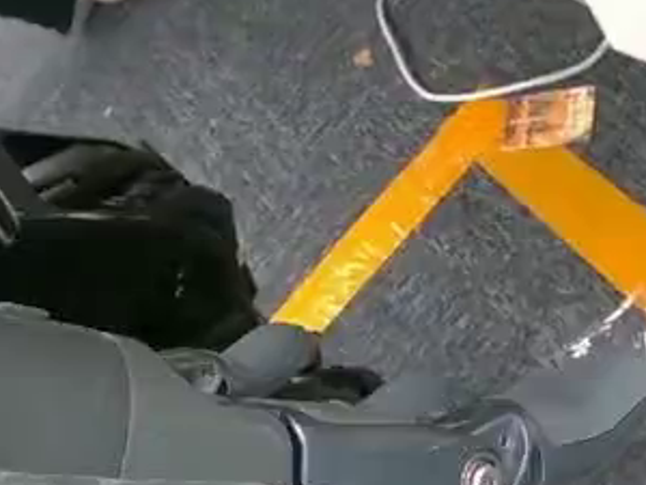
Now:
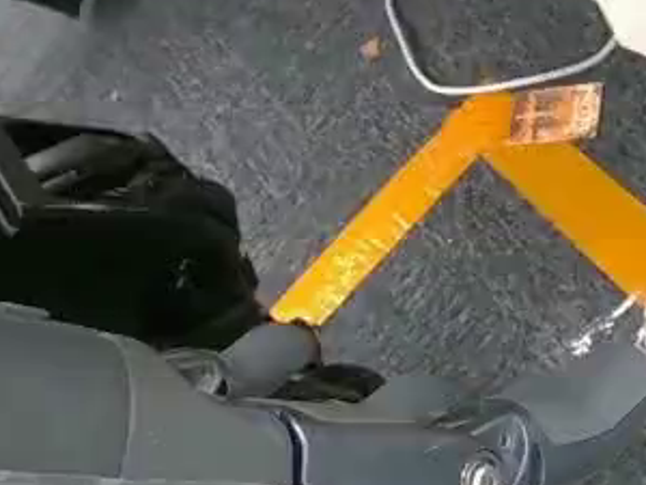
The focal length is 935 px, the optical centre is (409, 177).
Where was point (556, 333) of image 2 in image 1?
[555, 336]
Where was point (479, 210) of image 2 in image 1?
[475, 216]
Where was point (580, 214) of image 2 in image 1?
[576, 217]
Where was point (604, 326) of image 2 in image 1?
[602, 328]
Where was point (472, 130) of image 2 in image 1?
[467, 136]
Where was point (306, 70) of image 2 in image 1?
[299, 81]
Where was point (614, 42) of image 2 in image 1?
[606, 45]
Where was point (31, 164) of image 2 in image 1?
[28, 175]
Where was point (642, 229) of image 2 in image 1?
[639, 231]
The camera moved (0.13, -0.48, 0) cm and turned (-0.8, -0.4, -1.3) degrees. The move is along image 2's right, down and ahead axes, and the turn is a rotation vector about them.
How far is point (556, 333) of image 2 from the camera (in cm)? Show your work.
Same point in image 1: (555, 336)
Lens distortion: small
With the camera's turn undone = (555, 336) rotated by (0.8, 0.4, 1.3) degrees = (558, 326)
Parallax in y = 326 − 333 = -7 px, too small to triangulate
Estimated depth ≈ 66.6 cm
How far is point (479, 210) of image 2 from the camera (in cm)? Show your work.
Same point in image 1: (475, 216)
Lens distortion: small
With the camera's turn undone = (475, 216) rotated by (0.8, 0.4, 1.3) degrees = (481, 205)
Parallax in y = 205 − 210 = -5 px, too small to triangulate
Estimated depth ≈ 74.6 cm
